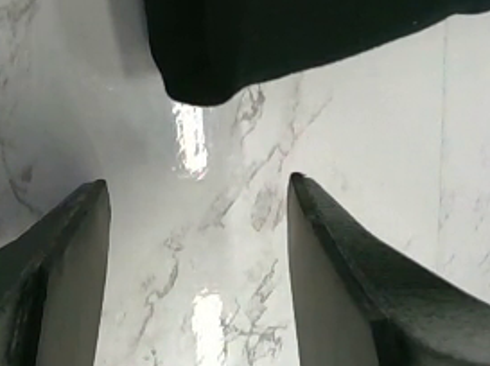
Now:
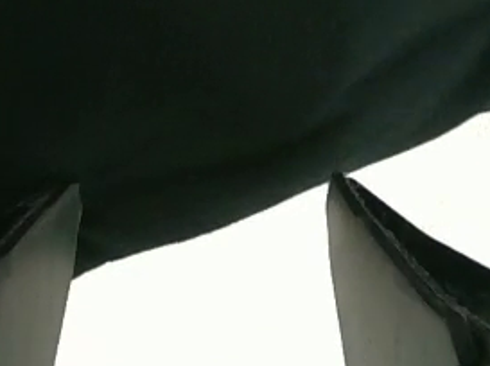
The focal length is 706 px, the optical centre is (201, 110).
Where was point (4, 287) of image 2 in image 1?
on the gripper
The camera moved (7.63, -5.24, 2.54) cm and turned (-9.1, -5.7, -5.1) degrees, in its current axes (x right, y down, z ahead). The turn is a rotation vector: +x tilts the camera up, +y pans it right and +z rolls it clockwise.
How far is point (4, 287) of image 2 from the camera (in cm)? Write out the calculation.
Match in image 1: it moves with the camera, so can't triangulate
Depth ~ 10.1 cm
